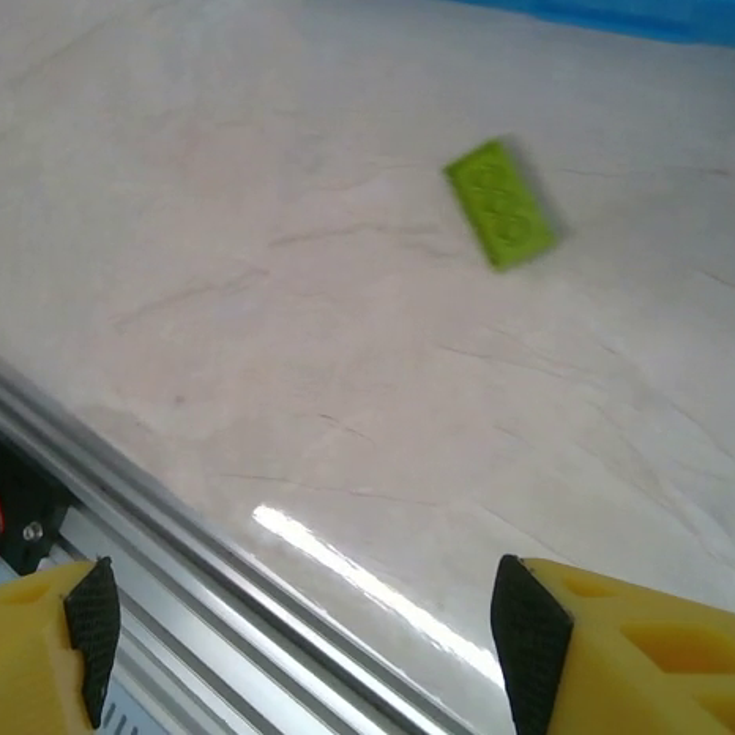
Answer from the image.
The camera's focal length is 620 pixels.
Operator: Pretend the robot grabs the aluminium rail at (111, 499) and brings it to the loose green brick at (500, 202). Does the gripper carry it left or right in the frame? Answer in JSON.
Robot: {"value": "right"}
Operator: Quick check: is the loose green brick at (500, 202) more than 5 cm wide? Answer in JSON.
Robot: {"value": false}
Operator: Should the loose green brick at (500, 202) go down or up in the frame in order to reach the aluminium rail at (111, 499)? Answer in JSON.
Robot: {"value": "down"}
